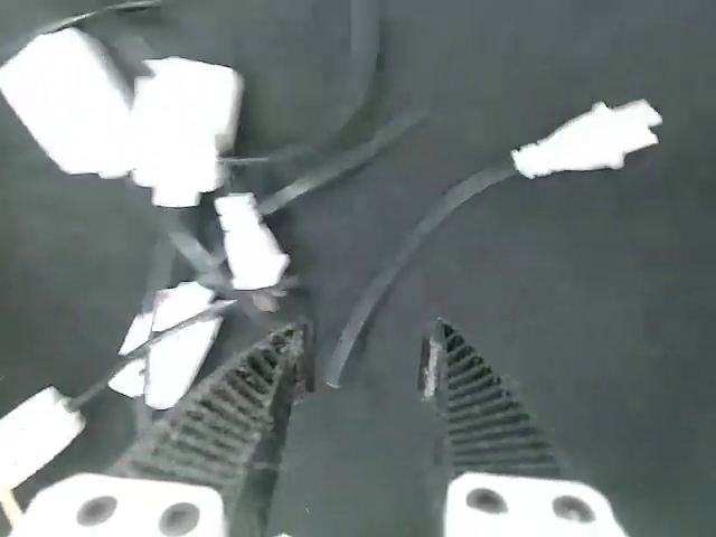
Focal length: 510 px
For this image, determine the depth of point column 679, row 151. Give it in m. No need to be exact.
0.23

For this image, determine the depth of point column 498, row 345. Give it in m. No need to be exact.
0.25

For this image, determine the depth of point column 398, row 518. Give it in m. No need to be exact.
0.28

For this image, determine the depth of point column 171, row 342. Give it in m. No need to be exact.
0.23

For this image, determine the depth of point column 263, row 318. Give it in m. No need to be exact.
0.25

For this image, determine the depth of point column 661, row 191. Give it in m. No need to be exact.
0.23

